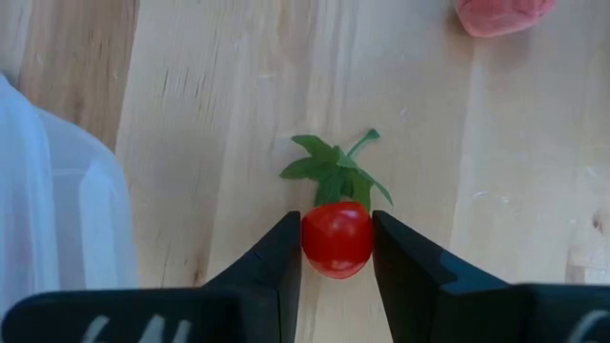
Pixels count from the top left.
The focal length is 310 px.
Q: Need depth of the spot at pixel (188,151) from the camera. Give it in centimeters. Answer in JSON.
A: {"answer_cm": 12.1}
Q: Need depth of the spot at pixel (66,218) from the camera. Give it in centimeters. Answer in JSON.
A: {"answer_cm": 11.9}
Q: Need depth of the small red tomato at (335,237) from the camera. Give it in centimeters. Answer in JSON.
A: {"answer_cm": 9.6}
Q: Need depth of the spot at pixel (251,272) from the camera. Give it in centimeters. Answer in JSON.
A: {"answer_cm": 6.4}
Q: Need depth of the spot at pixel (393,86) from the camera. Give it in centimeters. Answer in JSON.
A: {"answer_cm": 12.2}
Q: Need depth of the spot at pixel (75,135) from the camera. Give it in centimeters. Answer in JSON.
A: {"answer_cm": 12.2}
